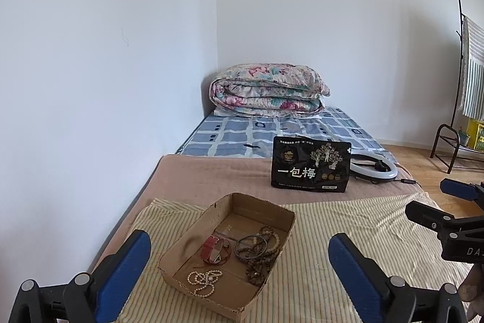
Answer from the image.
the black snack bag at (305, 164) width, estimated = 149 millimetres
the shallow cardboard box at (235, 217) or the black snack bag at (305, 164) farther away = the black snack bag
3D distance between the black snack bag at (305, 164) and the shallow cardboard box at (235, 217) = 257 millimetres
